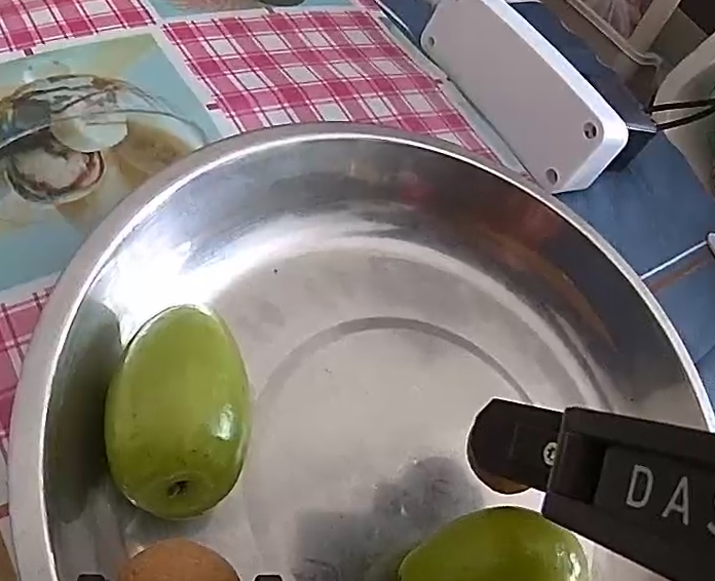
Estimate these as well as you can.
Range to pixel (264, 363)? 193 millimetres.
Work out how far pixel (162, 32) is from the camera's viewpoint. Its depth is about 271 millimetres.
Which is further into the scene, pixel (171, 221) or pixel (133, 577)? Pixel (171, 221), I'd say.
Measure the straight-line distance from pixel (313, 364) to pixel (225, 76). Best guess: 143 millimetres.
